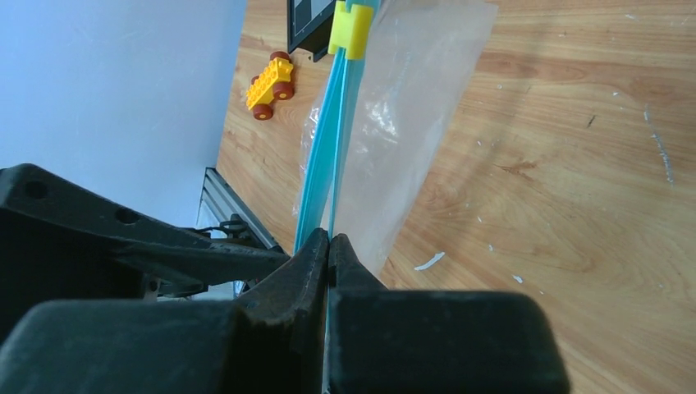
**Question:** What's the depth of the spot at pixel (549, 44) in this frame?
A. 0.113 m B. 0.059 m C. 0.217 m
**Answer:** C

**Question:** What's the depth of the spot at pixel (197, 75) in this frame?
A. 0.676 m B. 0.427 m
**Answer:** A

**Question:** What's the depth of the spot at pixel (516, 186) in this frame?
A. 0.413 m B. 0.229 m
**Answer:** B

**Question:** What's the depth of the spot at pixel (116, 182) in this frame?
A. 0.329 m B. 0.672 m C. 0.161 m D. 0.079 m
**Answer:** B

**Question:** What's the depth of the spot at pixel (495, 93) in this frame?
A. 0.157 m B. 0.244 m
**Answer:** B

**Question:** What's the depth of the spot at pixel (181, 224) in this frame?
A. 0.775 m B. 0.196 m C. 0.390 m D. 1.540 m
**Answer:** A

